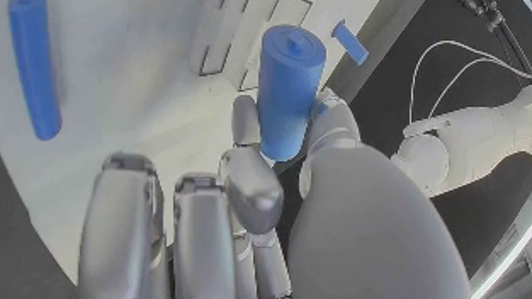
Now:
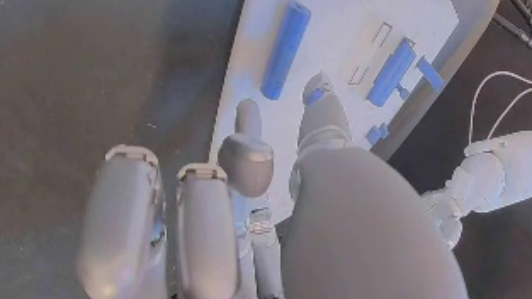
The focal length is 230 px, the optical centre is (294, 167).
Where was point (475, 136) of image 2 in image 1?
[415, 112]
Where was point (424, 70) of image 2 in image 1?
[346, 44]
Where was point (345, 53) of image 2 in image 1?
[182, 37]
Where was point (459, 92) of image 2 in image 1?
[399, 63]
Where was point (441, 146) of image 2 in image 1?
[380, 121]
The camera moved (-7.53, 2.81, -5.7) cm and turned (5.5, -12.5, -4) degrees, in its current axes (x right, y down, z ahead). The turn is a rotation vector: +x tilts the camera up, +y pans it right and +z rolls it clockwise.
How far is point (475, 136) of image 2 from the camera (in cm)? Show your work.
In image 1: (415, 112)
Lens distortion: too large to triangulate
Depth: about 66.0 cm
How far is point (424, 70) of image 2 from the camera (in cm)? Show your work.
In image 1: (346, 44)
Lens distortion: too large to triangulate
Depth: about 28.7 cm
